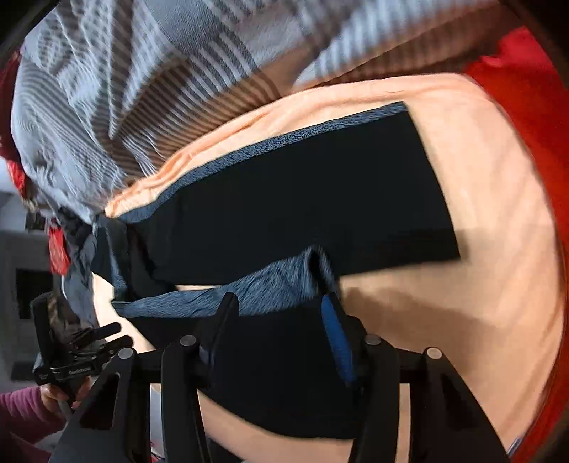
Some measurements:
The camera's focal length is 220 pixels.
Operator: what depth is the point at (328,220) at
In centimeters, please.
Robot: roughly 17 centimeters
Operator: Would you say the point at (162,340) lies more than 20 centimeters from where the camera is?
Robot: yes
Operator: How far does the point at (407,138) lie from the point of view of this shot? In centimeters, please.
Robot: roughly 14 centimeters
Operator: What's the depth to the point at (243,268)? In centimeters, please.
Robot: roughly 20 centimeters
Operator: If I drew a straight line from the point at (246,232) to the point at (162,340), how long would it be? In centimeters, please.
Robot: roughly 20 centimeters
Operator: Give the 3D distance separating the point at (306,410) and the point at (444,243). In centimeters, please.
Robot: roughly 17 centimeters
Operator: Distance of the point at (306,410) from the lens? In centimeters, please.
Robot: roughly 14 centimeters
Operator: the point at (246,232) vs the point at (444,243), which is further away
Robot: the point at (246,232)
